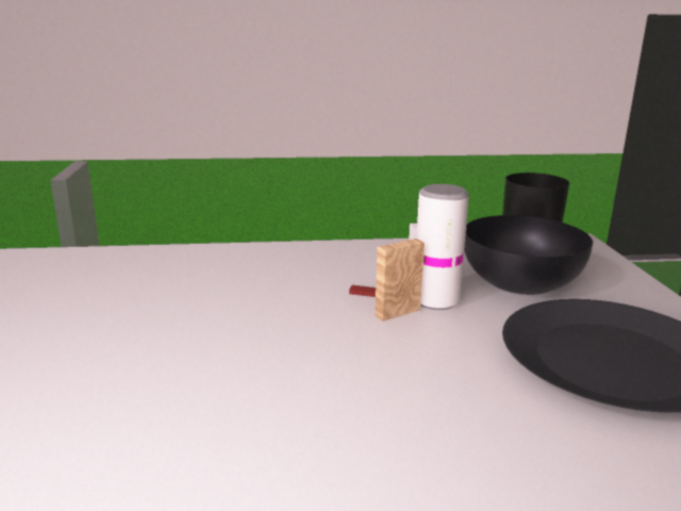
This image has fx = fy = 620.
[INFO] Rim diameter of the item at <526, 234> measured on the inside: 14.9cm
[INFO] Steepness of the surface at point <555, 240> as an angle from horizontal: 74°
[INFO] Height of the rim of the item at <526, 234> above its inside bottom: 5.9cm
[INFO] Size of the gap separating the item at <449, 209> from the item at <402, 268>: 0.4cm
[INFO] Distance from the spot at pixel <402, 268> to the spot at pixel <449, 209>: 8.0cm
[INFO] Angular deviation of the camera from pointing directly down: 68°
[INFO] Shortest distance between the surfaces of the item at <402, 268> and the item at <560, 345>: 9.7cm
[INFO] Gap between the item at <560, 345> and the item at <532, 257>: 2.2cm
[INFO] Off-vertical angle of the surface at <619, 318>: 69°
